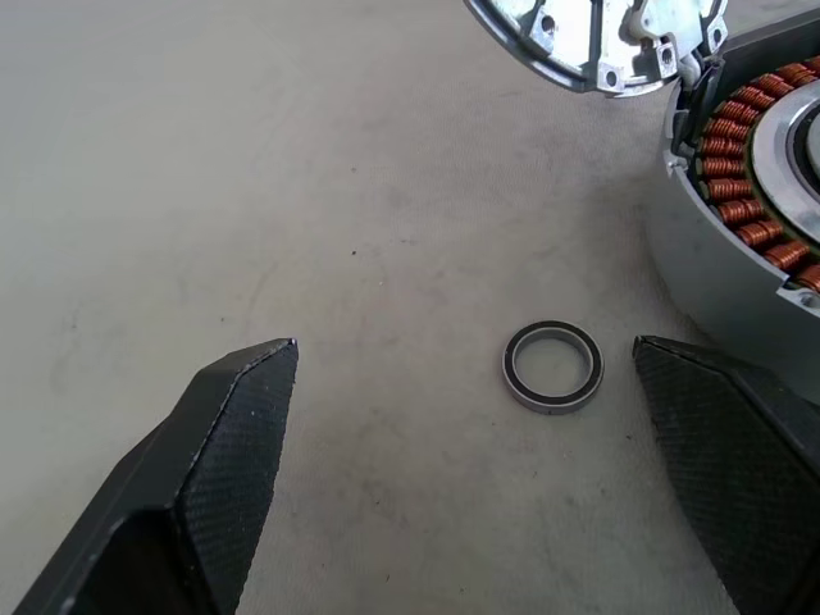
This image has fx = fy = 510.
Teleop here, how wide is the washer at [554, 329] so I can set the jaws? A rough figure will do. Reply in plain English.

Somewhere near 2 centimeters.

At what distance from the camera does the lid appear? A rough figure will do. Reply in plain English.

10 centimeters from the camera.

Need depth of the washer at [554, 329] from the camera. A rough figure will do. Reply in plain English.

11 centimeters from the camera.

